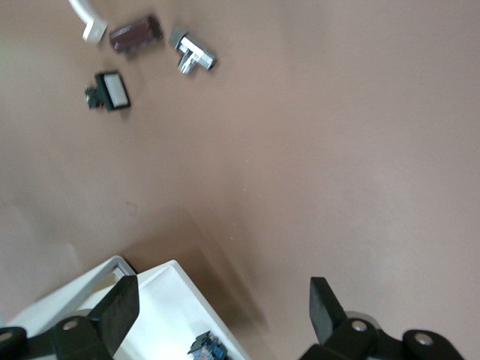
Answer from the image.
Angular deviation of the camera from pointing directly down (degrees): 27°
